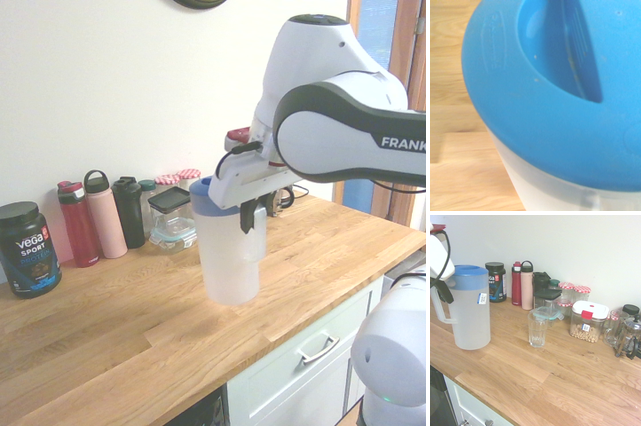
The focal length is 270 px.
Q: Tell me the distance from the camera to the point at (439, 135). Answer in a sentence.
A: The camera is separated from the point at (439, 135) by 438 mm.
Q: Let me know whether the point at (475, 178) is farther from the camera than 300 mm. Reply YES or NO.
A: YES
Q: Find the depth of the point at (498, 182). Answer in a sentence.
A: The point at (498, 182) has a depth from the camera of 403 mm.
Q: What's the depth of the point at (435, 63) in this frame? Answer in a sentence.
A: The estimated depth of the point at (435, 63) from the camera is 492 mm.
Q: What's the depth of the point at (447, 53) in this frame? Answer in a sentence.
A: The depth of the point at (447, 53) is 502 mm.
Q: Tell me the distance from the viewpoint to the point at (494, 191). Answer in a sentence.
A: The scene depth at the point at (494, 191) is 398 mm.
